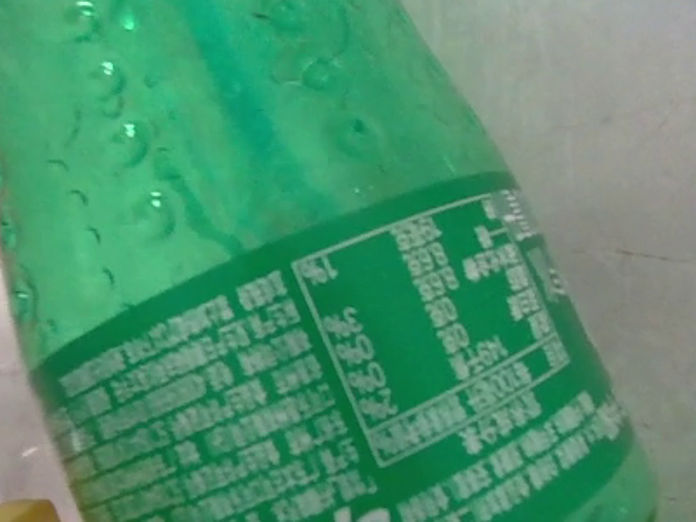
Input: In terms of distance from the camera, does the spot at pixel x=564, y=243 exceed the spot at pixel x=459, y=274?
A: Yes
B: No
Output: A
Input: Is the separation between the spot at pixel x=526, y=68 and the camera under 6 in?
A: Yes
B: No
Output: A
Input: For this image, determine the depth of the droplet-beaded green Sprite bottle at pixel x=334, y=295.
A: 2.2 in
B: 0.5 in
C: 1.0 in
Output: A
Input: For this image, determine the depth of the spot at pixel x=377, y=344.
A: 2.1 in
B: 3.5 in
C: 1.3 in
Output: A
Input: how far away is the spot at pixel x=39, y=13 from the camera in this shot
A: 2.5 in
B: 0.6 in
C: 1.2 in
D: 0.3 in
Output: A
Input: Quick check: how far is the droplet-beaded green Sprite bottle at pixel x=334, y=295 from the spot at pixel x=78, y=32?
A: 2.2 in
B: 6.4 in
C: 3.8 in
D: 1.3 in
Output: D
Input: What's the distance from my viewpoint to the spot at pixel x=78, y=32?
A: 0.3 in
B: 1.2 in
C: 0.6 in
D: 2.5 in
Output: D
